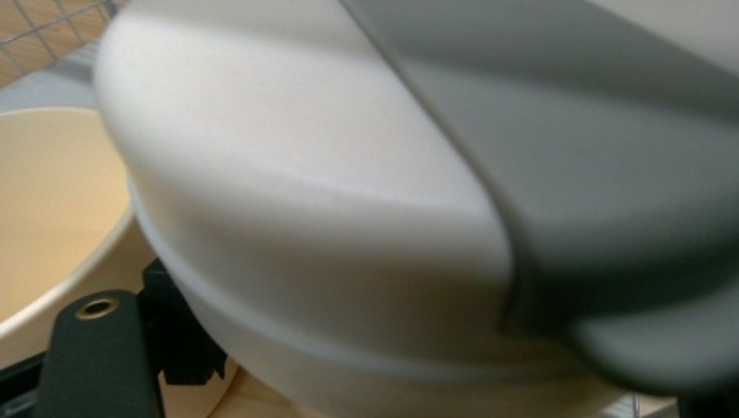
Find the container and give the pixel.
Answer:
(332, 201)

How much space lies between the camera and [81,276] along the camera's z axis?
7.0 cm

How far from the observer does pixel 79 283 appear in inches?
2.75

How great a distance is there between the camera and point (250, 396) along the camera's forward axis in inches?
5.32

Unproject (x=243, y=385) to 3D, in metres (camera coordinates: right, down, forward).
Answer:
(-0.046, 0.065, 0.138)

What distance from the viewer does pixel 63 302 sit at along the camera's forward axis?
0.07 m

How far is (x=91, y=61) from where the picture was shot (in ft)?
0.92

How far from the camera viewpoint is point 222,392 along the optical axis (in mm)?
131

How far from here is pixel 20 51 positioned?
12.66 inches

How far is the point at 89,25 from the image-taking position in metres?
0.35
